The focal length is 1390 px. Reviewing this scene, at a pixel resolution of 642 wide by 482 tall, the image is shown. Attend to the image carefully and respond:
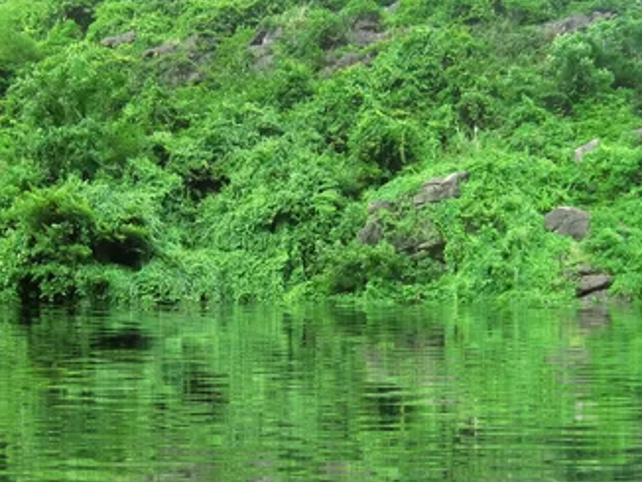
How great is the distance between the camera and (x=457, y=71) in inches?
1779

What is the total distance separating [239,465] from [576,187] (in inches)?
1168

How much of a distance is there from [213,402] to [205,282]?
24.7 m

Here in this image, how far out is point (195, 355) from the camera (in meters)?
16.9

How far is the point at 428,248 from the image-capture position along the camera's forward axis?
3489 cm

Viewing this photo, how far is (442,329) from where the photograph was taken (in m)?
22.1

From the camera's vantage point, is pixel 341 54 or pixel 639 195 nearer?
pixel 639 195

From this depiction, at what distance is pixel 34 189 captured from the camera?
35.8 m

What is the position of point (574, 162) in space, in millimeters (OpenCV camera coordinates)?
(6701, -2088, 37069)

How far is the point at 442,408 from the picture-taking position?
34.6ft

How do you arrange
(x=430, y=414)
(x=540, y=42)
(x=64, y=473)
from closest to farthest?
(x=64, y=473) → (x=430, y=414) → (x=540, y=42)

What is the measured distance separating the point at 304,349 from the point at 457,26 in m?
34.5

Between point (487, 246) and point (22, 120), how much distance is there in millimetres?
16056

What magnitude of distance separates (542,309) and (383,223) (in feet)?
22.2

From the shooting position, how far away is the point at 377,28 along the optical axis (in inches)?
2151

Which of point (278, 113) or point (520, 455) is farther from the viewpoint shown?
point (278, 113)

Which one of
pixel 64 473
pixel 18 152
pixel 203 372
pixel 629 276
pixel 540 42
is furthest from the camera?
pixel 540 42

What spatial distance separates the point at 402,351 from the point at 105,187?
70.6ft

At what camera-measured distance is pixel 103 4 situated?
63.1 m

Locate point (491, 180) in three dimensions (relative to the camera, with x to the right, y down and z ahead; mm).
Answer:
(4365, -1566, 35808)

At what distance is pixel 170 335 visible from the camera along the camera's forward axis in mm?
21087

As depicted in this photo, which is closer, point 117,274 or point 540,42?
point 117,274

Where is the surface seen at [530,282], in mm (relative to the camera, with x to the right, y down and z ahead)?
(4941, 974, 32967)
